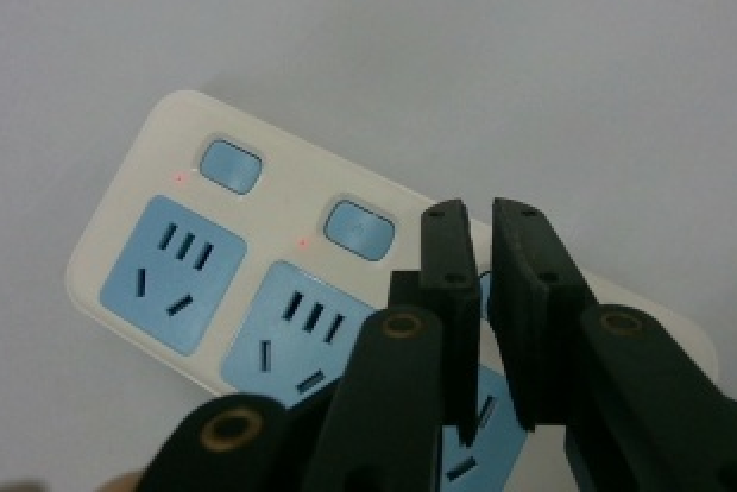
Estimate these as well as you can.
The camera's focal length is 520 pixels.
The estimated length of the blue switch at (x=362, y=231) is 0.7 inches.
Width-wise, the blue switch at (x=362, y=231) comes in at 0.4 inches.
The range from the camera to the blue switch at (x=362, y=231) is 5.4 inches.
